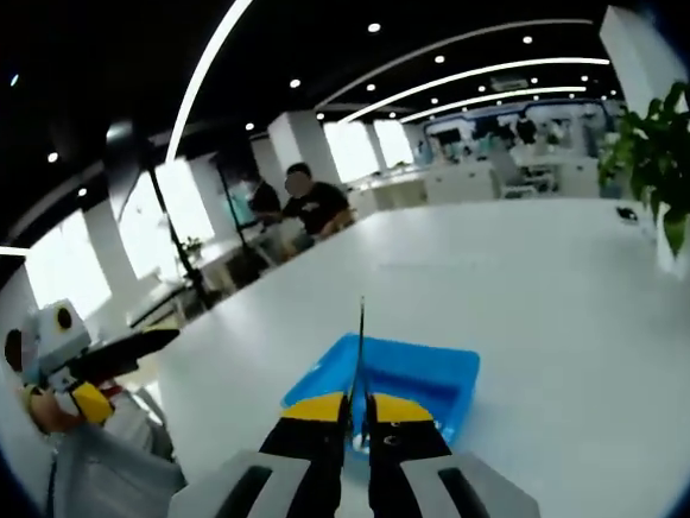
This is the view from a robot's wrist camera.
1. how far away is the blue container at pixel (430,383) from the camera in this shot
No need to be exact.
The depth of the blue container at pixel (430,383) is 24 centimetres.
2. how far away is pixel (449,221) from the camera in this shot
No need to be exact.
The depth of pixel (449,221) is 79 centimetres.
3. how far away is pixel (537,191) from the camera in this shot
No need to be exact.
The depth of pixel (537,191) is 130 centimetres.
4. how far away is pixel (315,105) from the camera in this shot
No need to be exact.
The depth of pixel (315,105) is 366 centimetres.
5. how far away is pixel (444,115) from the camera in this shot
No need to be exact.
The depth of pixel (444,115) is 476 centimetres.
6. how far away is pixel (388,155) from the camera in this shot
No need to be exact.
The depth of pixel (388,155) is 511 centimetres.
